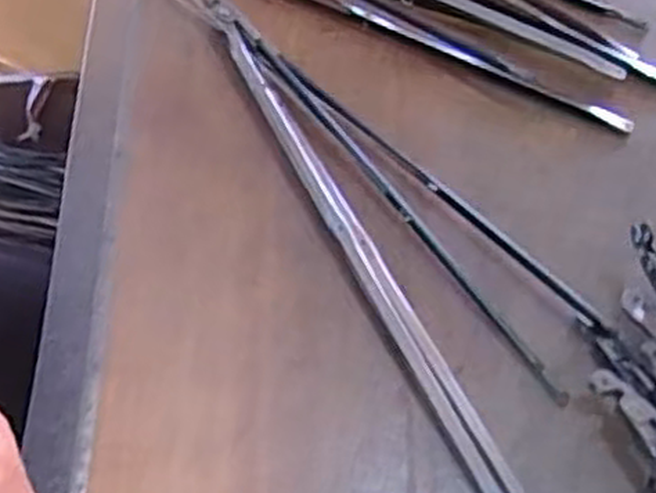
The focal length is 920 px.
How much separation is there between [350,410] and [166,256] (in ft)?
0.23

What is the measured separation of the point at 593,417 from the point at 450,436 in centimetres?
3.9

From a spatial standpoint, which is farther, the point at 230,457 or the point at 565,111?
the point at 565,111

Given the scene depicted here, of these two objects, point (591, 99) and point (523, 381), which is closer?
point (523, 381)

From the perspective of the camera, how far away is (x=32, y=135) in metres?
0.98

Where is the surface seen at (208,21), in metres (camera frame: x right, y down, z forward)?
(-0.039, -0.074, 0.304)

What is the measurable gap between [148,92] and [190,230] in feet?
0.18

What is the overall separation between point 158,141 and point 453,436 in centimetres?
12.5

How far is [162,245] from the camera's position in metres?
0.26

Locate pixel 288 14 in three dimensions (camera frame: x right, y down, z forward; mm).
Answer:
(-13, -78, 313)

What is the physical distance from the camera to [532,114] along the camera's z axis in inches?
11.61

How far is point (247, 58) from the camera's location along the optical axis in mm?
289

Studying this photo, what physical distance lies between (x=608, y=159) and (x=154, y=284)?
0.14m

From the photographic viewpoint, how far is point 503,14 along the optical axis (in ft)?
1.02

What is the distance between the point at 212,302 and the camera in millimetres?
253

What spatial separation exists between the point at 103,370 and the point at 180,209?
5.4 cm

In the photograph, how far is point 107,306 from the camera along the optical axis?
0.826ft

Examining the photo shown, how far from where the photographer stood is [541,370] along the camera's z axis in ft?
0.80

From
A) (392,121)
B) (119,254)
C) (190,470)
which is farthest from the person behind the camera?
(392,121)

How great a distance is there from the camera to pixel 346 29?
308 mm

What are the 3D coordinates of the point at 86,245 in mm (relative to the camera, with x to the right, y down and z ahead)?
(-69, 0, 262)

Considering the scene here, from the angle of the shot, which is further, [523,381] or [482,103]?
[482,103]

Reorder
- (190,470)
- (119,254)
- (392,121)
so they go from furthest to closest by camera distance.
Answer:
(392,121)
(119,254)
(190,470)
